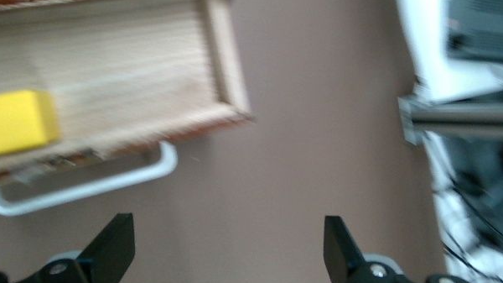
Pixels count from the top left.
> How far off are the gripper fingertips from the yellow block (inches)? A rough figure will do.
9
